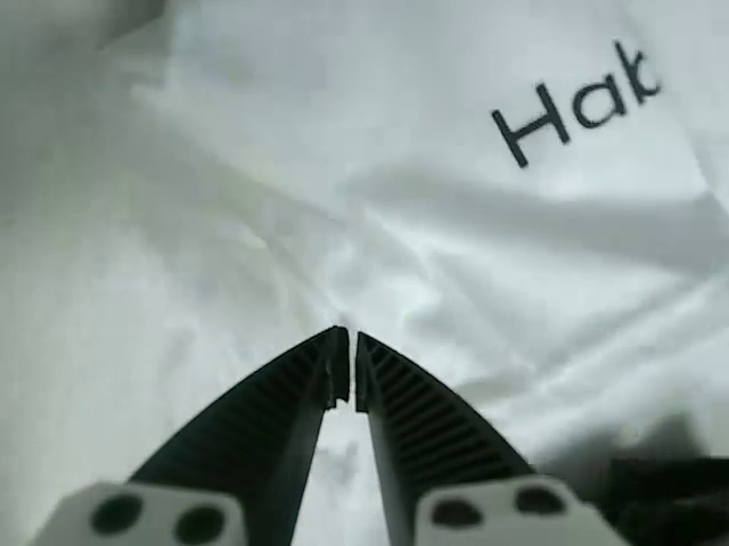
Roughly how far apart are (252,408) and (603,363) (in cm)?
15.4

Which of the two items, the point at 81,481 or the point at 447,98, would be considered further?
the point at 81,481

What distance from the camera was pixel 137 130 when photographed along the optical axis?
0.17m

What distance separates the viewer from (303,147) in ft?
0.56

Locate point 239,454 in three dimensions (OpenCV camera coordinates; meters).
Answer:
(-0.023, 0.031, 0.089)

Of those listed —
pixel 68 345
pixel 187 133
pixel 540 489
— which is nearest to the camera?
pixel 540 489

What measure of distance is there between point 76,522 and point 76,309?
13.5cm

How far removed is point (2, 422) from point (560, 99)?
0.782 feet

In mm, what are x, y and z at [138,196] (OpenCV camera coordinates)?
(-79, -26, 172)

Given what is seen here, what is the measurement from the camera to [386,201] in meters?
0.18

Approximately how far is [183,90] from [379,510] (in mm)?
184

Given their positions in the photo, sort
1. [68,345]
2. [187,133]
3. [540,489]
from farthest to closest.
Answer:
[68,345], [187,133], [540,489]

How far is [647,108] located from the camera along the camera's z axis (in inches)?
6.75

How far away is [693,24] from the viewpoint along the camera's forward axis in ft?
0.54

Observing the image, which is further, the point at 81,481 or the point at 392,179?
the point at 81,481

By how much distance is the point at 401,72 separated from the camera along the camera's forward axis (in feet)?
0.54

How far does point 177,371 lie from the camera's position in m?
0.20

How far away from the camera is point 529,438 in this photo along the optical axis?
21.6 cm

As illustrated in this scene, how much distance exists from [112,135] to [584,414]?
204 millimetres

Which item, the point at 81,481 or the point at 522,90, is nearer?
the point at 522,90

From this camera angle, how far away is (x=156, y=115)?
16.4 cm

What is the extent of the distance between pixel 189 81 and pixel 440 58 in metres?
0.08

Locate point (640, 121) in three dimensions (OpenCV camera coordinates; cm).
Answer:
(8.9, -5.1, 17.3)
